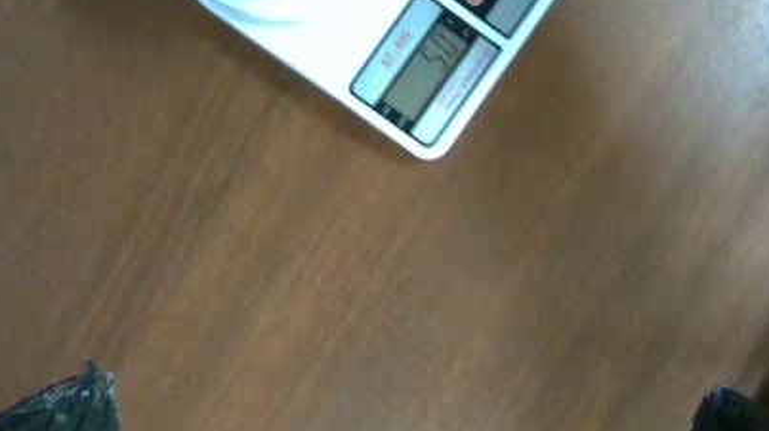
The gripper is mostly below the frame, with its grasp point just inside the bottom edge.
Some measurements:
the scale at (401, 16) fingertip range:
0.271 meters
